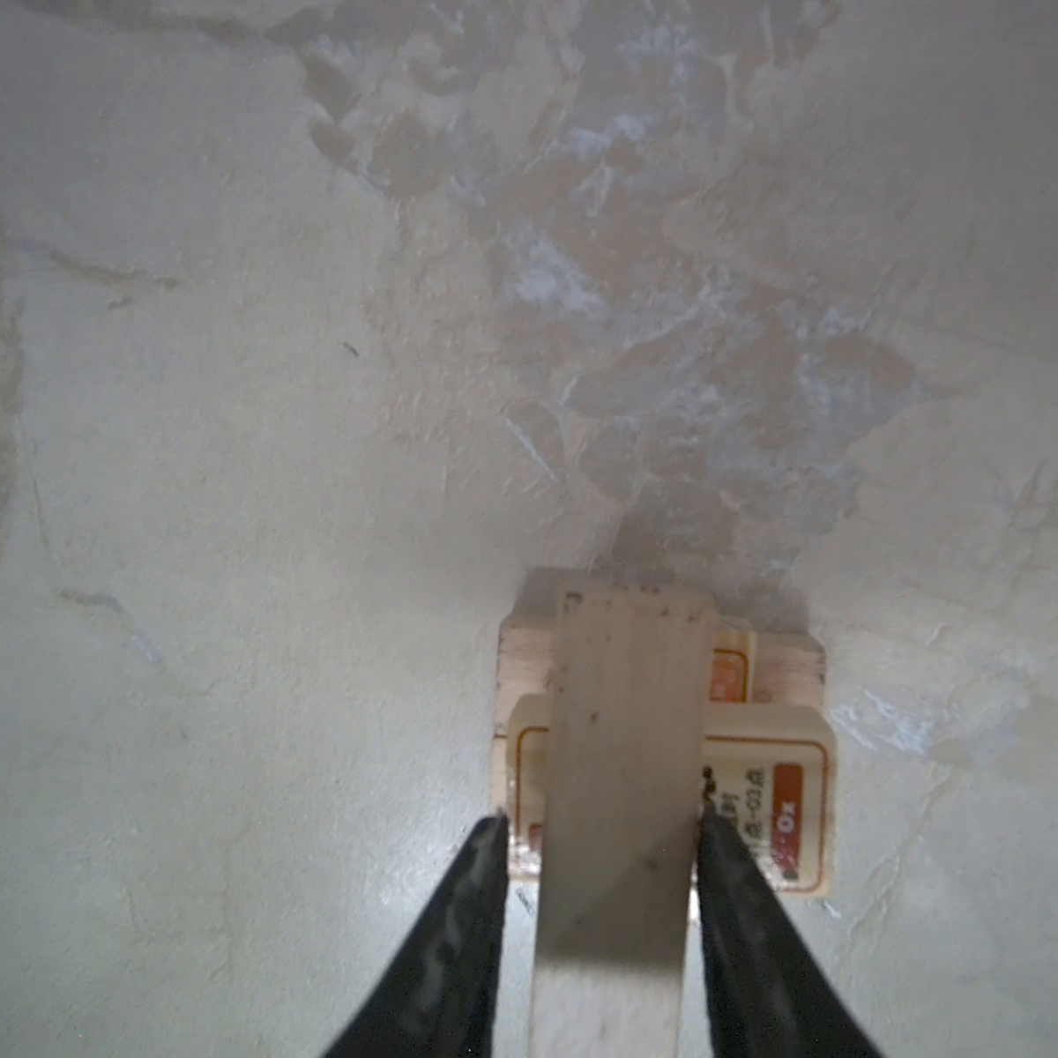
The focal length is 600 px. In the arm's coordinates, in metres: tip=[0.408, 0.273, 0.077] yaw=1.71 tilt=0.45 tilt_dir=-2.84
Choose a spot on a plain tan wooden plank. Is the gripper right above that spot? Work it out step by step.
Plain tan wooden plank: at (622, 716)
Spot straight below the gripper: (597, 861)
Offset right in the picture: about 0.004 m
Offset up in the picture: about 0.023 m
Picture right, in the arm's axes = (cos(yaw), sin(yaw)) = (cos(1.71), sin(1.71)) = (-0.139, 0.990)
Picture up, in the arm's axes = (-sin(yaw), cos(yaw)) = (-0.990, -0.139)
Move = offset right * picture right + offset up * picture up = 0.004 * (-0.139, 0.990) + 0.023 * (-0.990, -0.139) = (-0.023, 0.001) m
New position = tip + move = (0.408, 0.273) + (-0.023, 0.001) = (0.385, 0.274) m
Distance to move = sqrt((-0.023)^2 + 0.001^2) = 0.023 m
Lined up (within 0.02 m)? 0.023 >= 0.02, so no
